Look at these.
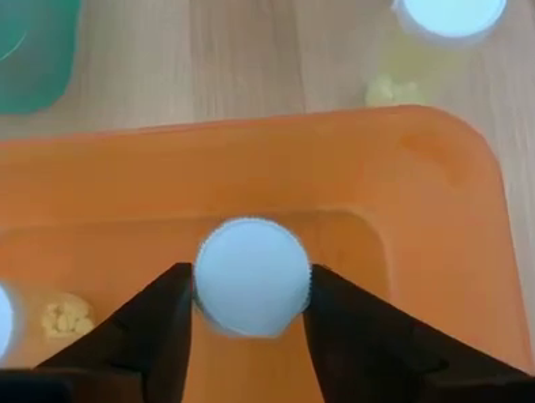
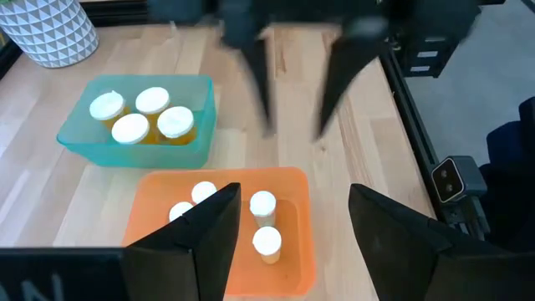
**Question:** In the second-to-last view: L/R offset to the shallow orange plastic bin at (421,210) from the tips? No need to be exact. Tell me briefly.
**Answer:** 6cm to the right.

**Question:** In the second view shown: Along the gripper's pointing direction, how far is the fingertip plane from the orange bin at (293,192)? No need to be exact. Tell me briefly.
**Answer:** The orange bin at (293,192): 19cm.

